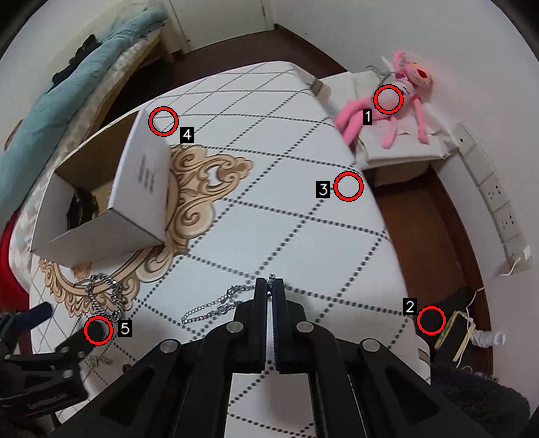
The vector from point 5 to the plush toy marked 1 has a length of 76.5 cm.
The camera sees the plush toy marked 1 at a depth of 49.3 cm.
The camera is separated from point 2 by 44.8 cm.
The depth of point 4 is 25.7 cm.
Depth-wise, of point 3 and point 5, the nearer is point 5.
